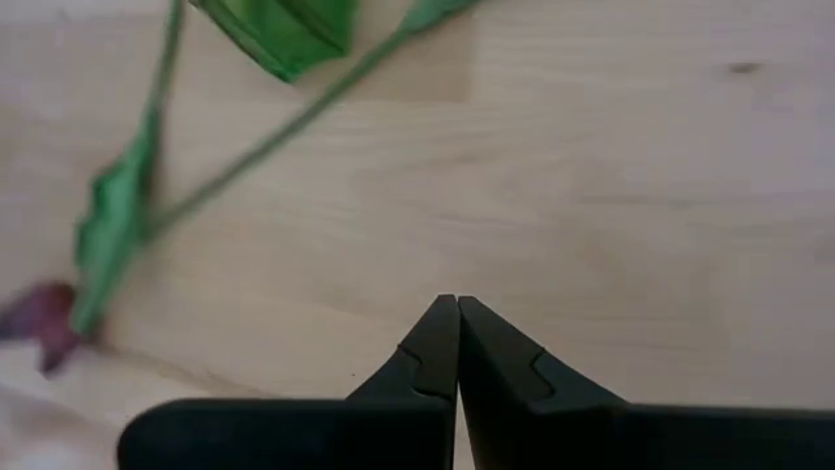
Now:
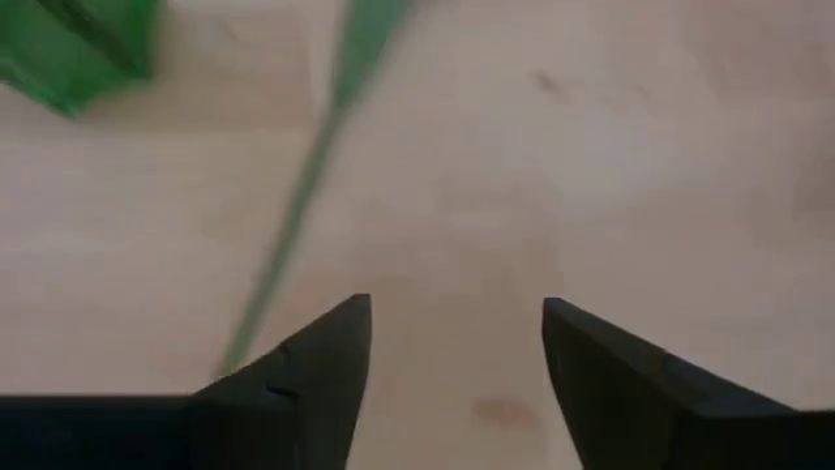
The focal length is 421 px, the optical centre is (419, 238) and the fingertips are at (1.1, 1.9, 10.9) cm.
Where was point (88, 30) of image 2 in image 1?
[305, 18]
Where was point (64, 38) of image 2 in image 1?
[290, 24]
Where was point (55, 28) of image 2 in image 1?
[284, 17]
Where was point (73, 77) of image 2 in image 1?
[293, 54]
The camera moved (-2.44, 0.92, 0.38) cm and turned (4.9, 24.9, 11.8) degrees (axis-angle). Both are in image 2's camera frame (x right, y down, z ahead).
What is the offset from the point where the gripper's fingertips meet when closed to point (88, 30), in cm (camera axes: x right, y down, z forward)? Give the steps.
In image 1: (305, 18)
Lens distortion: small
Corrected for the turn = (305, 18) rotated by (-4.9, -24.9, -11.8) degrees = (22, 63)
Disparity in x = 22 - 88 = -66 px
Pixels from centre = 22 - 419 = -397 px
Depth = (focal length × move right - pixels from centre × move ahead) / disparity = (421 × (-2.44) - (-397) × 0.38) / (-66) = (-1027.24 - (-150.86)) / (-66) = -876.38 / (-66) = 13.3 cm
Right of the camera = (x - centre x) × depth / focal length = (88 - 419) × 13.3 / 421 = -10.5 cm
Down from the camera = (y - centre y) × depth / focal length = (30 - 238) × 13.3 / 421 = -6.6 cm
From the fingertips = (right, down, depth) - fingertips = (-10.5, -6.6, 13.3) - (1.1, 1.9, 10.9) = (-11.6, -8.5, 2.4) cm
Between the fingers? no
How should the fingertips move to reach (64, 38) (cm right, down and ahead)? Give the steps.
In image 1: (290, 24)
Lens distortion: small
Corrected for the turn = (290, 24) rotated by (-4.9, -24.9, -11.8) degrees = (-1, 71)
Disparity in x = -1 - 64 = -65 px
Pixels from centre = -1 - 419 = -420 px
Depth = (focal length × move right - pixels from centre × move ahead) / disparity = (421 × (-2.44) - (-420) × 0.38) / (-65) = (-1027.24 - (-159.6)) / (-65) = -867.64 / (-65) = 13.3 cm
Right of the camera = (x - centre x) × depth / focal length = (64 - 419) × 13.3 / 421 = -11.2 cm
Down from the camera = (y - centre y) × depth / focal length = (38 - 238) × 13.3 / 421 = -6.3 cm
From the fingertips = (right, down, depth) - fingertips = (-11.2, -6.3, 13.3) - (1.1, 1.9, 10.9) = (-12.3, -8.2, 2.4) cm
Between the fingers? no
